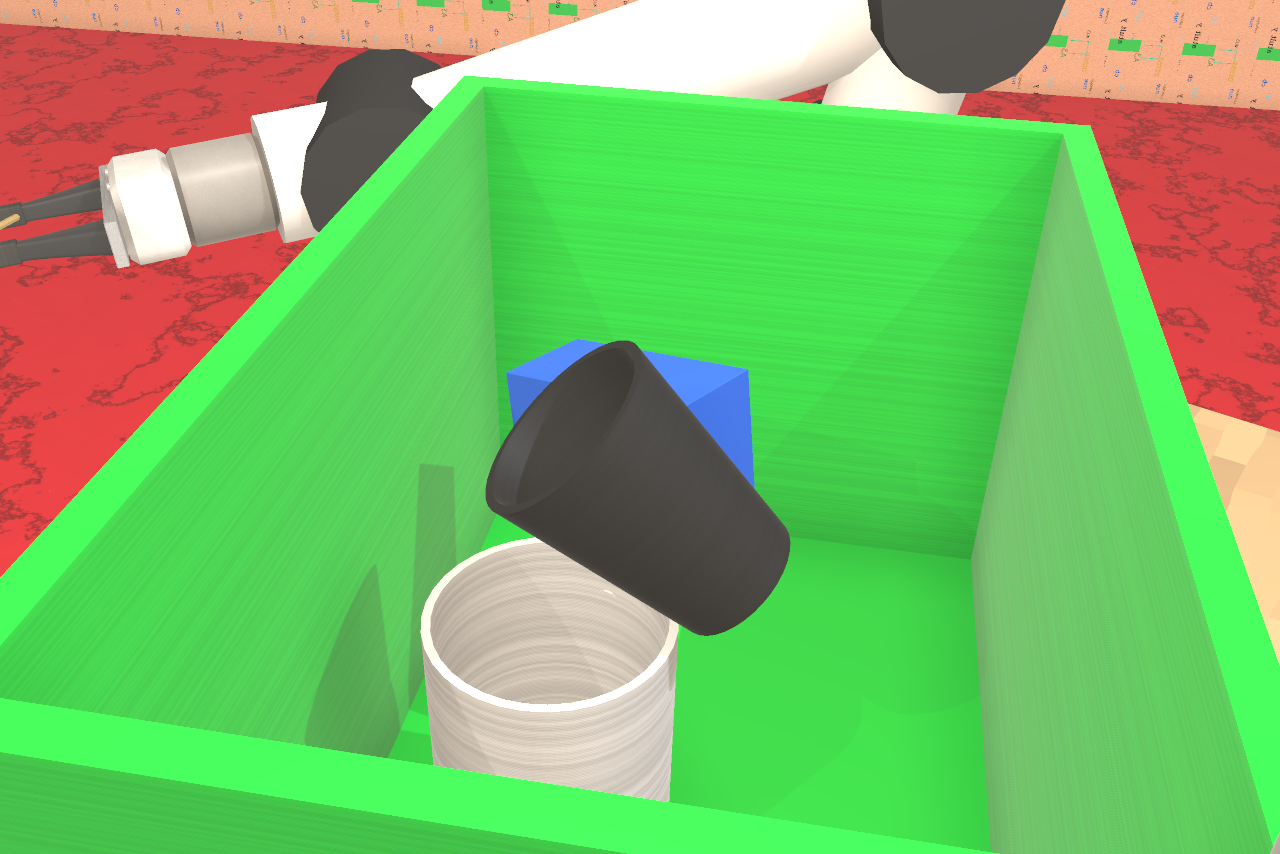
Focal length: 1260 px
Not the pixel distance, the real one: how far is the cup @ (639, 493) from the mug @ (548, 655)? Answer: ~13.8 centimetres
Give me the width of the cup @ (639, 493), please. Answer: ~5.3 centimetres
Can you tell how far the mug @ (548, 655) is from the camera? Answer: ~47.1 centimetres
